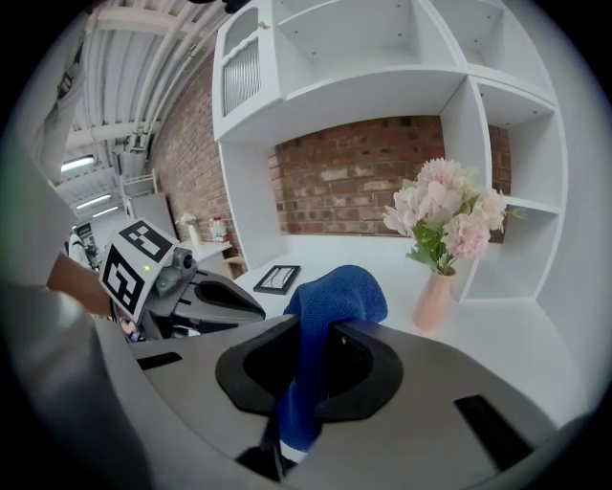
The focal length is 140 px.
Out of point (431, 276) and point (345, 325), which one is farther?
point (431, 276)

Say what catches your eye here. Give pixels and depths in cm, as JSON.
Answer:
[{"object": "blue cloth", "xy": [331, 307], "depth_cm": 8.9}]

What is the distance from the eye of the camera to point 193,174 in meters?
1.033

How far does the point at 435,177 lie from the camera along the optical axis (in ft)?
0.404

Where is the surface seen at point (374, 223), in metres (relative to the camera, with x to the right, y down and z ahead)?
(0.255, -0.081, 0.571)

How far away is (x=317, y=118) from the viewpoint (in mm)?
367

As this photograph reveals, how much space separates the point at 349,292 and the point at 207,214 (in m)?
1.449

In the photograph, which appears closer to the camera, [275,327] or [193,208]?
[275,327]

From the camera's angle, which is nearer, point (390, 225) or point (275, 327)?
point (275, 327)

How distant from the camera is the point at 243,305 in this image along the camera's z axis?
0.548 feet

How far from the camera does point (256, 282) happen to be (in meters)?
0.476

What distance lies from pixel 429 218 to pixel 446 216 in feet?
0.053

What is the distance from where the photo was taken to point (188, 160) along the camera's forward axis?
39.55 inches

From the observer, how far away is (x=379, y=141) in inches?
17.50

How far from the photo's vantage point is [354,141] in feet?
1.582

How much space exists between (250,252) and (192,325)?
457 millimetres

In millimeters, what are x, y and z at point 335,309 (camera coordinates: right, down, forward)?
(15, 44, 89)

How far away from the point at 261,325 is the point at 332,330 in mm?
44
